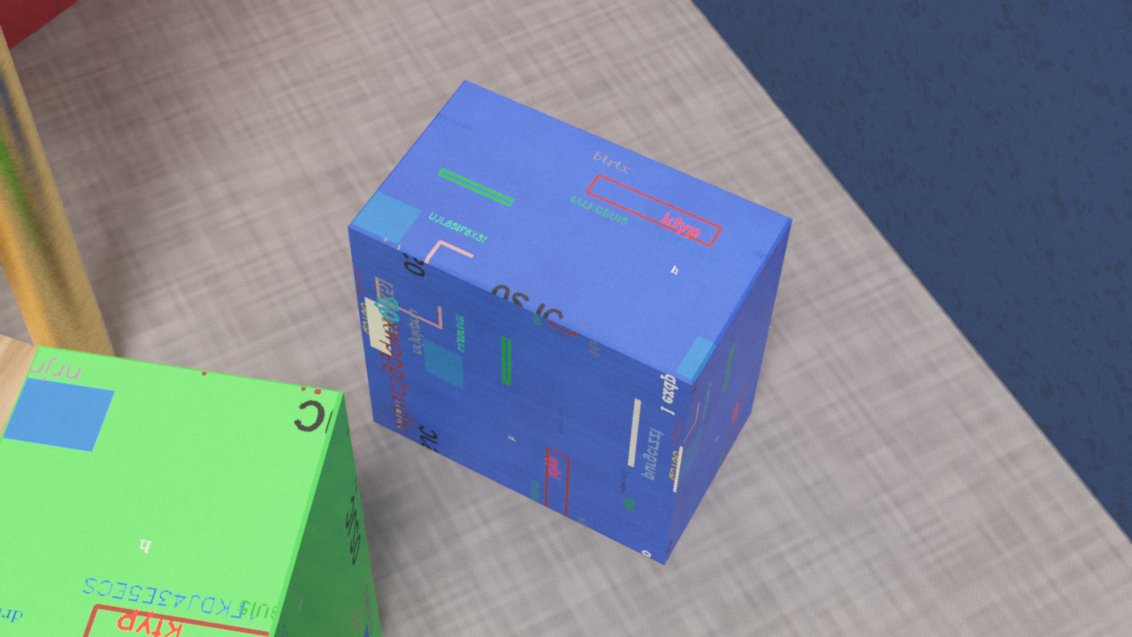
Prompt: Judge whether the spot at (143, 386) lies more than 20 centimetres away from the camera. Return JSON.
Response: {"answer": true}

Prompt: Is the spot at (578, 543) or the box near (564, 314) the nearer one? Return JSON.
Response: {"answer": "box near (564, 314)"}

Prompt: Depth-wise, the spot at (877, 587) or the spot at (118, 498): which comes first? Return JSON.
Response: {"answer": "spot at (118, 498)"}

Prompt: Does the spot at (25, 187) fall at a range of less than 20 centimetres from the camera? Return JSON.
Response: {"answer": false}

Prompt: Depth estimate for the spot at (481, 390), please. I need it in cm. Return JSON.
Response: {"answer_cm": 42.7}

